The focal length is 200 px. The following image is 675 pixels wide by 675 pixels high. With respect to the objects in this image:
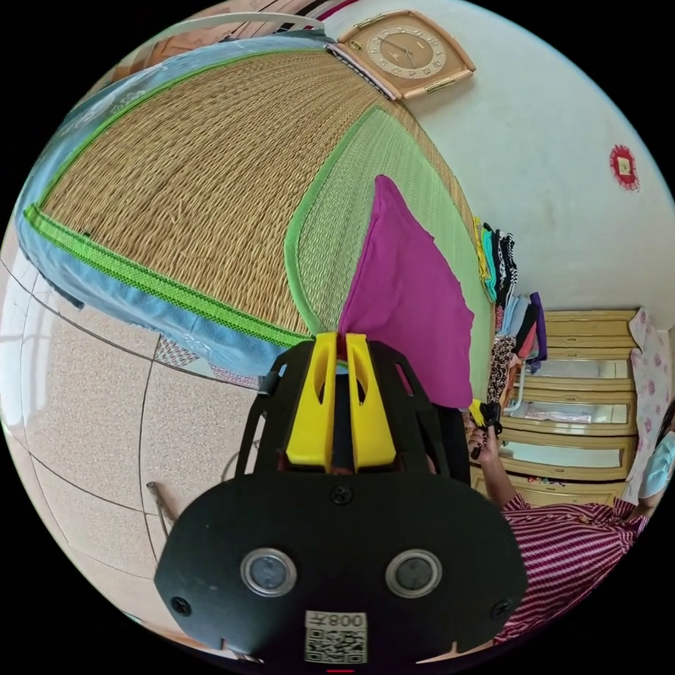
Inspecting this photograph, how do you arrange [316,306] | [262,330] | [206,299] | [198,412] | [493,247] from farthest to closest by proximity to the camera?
[493,247] > [198,412] > [316,306] > [262,330] > [206,299]

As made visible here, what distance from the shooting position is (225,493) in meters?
0.043

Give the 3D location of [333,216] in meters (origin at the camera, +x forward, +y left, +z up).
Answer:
(0.301, 0.008, 0.199)

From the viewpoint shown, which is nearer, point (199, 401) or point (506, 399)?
point (199, 401)

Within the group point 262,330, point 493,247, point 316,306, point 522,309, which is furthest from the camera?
point 522,309

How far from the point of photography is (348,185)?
33.1 centimetres

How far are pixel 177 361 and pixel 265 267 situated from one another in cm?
78.7

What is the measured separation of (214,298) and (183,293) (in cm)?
3.2

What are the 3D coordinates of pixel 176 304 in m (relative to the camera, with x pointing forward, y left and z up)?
(0.159, 0.157, 0.033)

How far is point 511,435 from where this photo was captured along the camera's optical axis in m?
1.577

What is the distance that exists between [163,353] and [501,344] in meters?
2.310

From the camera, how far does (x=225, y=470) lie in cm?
80.5

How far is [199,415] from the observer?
0.751 metres

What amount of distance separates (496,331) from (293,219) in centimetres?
196.4

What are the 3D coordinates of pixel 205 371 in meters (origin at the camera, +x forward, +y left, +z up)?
(0.787, 0.594, -0.147)

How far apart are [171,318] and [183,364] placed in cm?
72.7

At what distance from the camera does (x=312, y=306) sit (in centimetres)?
26.4

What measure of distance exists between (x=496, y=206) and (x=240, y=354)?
68.16 inches

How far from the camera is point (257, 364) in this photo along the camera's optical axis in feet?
0.927

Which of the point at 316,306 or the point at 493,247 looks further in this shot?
the point at 493,247

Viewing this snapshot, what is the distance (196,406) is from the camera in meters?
0.748

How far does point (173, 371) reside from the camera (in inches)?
27.13
